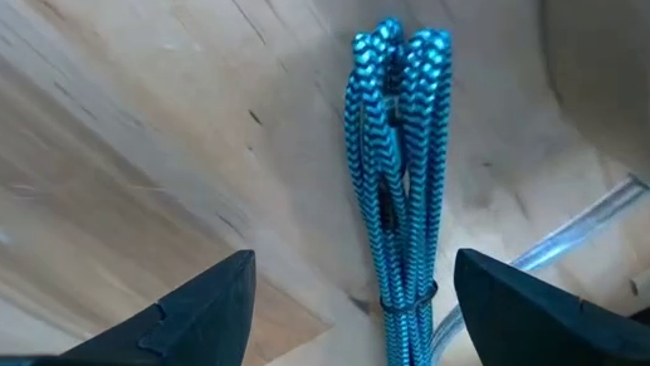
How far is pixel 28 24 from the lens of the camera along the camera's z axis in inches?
2.97

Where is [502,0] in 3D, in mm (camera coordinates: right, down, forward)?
(38, -39, 87)

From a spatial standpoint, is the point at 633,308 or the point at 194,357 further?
the point at 633,308

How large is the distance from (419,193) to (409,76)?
0.029 meters

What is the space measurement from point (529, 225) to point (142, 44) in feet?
0.381

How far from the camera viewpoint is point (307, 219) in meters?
0.111

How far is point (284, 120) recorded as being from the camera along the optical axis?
94mm

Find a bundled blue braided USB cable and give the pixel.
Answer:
(395,184)

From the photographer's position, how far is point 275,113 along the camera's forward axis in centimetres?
9.3

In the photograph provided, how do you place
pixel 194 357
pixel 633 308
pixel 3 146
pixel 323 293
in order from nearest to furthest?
pixel 194 357, pixel 3 146, pixel 323 293, pixel 633 308

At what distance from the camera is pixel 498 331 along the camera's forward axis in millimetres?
84

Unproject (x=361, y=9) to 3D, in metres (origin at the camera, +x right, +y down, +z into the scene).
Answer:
(0.007, -0.035, 0.084)

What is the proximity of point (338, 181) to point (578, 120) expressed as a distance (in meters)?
0.061

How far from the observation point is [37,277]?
10.7 cm

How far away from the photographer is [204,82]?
0.284ft

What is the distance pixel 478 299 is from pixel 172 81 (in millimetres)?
83

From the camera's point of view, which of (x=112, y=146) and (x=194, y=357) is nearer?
(x=194, y=357)

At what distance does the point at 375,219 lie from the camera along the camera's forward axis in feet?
0.340
